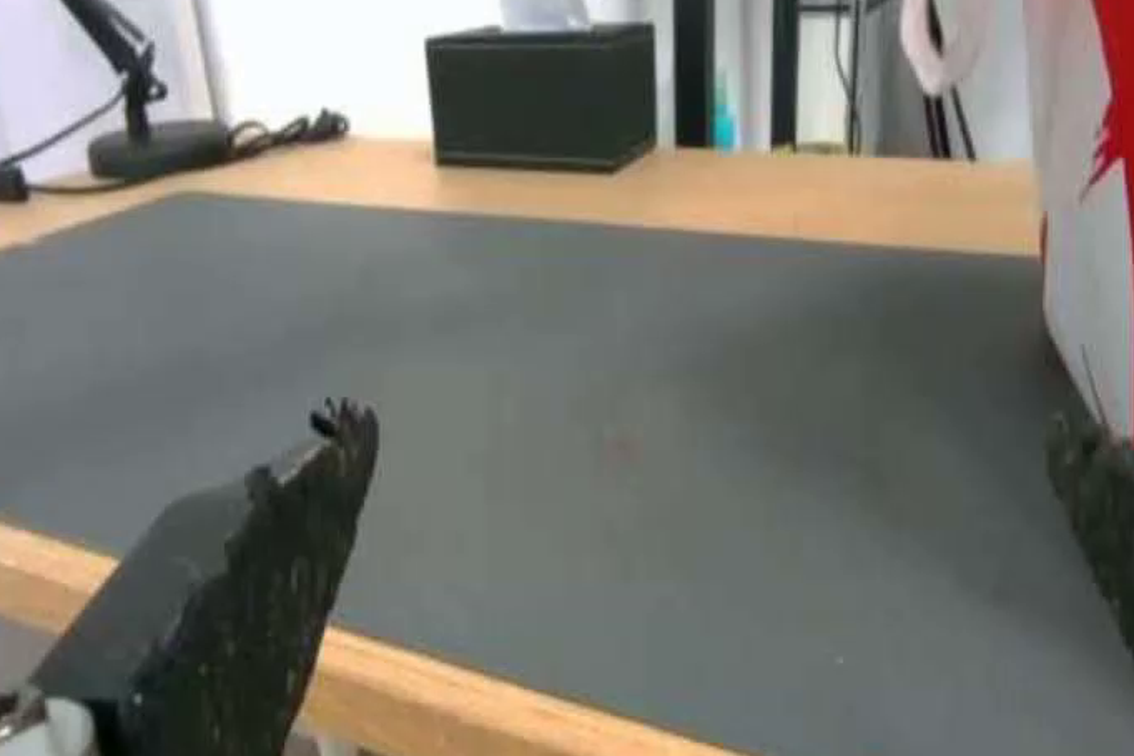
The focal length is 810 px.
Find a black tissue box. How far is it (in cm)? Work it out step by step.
Pixel: (552, 98)
Edge pixels: (431, 103), (654, 96)
Size in the image = sqrt((654 - 431)^2 + (103 - 96)^2) = 223 px
Physical size ≈ 22.4 cm
Depth = focal length * physical size / size in the image = 810 * 22.4 / 223 = 81.4 cm
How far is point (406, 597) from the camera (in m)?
0.305
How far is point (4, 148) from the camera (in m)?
1.144
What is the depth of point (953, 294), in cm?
49.3
